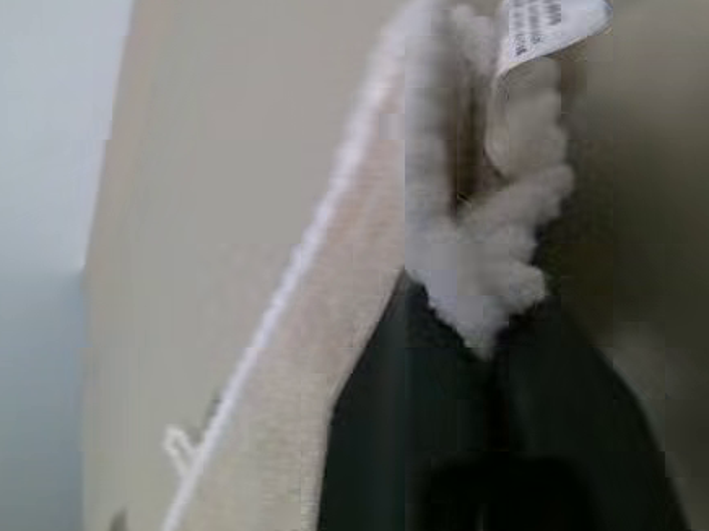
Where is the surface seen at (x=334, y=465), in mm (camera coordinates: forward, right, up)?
(62, -2, -19)

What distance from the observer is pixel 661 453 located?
62mm

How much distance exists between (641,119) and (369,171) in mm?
58

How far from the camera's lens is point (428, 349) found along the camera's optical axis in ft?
0.210

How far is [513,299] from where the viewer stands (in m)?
0.069

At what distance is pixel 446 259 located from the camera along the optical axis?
7.4 cm

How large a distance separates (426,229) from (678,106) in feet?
0.132

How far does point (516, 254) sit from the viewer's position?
8.1 centimetres

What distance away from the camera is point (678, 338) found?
0.279 feet

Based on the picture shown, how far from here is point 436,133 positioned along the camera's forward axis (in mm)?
97

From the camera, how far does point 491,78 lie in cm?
10.3

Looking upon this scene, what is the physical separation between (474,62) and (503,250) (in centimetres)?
4.6

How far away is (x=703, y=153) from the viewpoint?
0.082m

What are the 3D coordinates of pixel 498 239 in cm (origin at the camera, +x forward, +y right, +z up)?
(8.3, 1.9, 0.3)

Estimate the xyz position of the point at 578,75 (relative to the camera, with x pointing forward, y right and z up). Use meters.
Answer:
(0.095, 0.035, 0.029)
